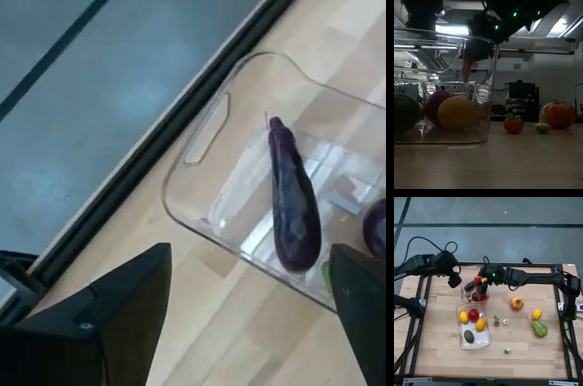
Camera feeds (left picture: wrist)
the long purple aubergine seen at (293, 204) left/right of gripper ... right
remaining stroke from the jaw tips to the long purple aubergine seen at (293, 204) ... 0.203 meters
